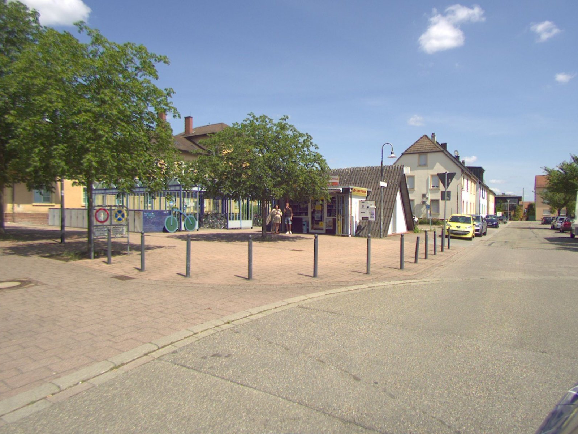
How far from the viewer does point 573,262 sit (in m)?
10.7

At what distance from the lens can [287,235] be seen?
18.6 meters

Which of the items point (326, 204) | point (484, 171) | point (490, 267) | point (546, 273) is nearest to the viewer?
point (546, 273)

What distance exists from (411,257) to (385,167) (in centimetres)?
1201

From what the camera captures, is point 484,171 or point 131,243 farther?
point 484,171

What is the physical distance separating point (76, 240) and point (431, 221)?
3633 centimetres

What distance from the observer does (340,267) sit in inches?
354

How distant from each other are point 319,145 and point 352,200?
3.44 metres

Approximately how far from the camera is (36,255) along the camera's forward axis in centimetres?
1022

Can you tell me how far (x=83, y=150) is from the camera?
10074 mm

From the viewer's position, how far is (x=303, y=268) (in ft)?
28.5

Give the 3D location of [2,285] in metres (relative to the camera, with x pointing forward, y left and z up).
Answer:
(6.53, 5.18, -1.19)

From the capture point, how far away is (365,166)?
2312cm

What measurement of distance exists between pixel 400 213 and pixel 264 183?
36.2 ft

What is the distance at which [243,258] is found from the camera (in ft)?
34.1

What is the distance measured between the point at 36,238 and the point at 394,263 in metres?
14.1

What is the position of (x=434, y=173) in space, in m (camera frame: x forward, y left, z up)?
(44.92, -18.32, 5.21)

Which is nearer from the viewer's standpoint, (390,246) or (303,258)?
(303,258)

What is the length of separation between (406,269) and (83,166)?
8676 millimetres

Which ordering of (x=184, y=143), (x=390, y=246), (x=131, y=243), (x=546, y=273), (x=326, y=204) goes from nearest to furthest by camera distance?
(x=546, y=273) → (x=131, y=243) → (x=390, y=246) → (x=326, y=204) → (x=184, y=143)

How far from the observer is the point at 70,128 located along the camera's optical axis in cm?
1029

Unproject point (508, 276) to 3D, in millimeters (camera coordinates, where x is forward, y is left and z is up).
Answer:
(8074, -4966, -1298)

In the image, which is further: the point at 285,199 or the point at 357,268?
the point at 285,199
